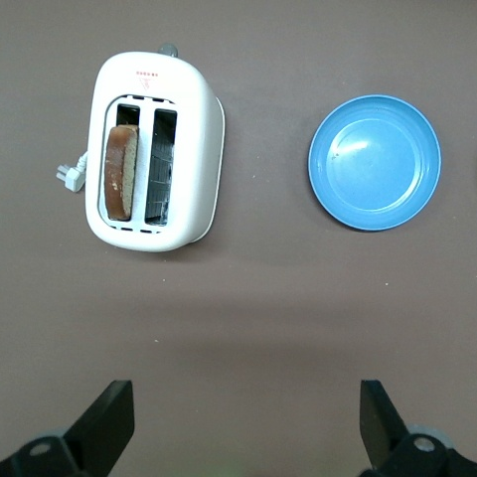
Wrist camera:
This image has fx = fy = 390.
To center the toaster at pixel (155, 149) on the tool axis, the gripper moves 12.8 centimetres left and 14.6 centimetres up.
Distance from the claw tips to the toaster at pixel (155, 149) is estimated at 35.9 centimetres.
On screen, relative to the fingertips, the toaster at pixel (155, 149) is higher.
